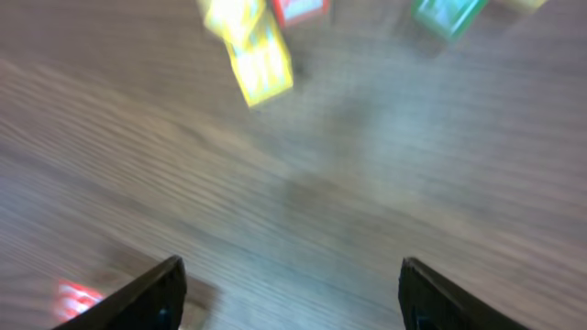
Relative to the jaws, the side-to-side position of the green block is 0.079 meters to the right.
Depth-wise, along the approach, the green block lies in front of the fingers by 0.096 meters.
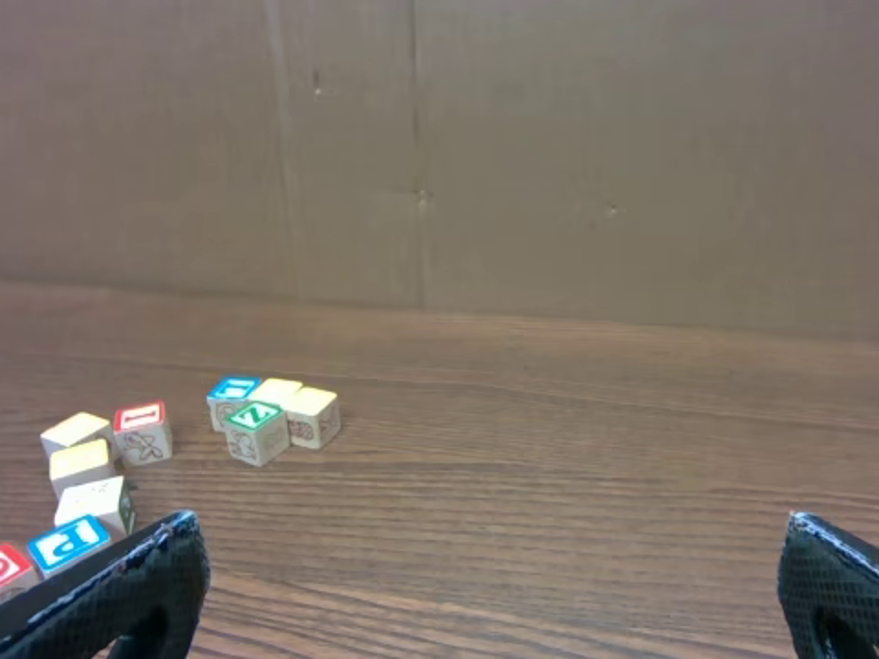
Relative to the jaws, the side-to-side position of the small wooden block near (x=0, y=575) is 0.236 meters to the left.
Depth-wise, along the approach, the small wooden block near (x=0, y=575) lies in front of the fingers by 0.134 meters.
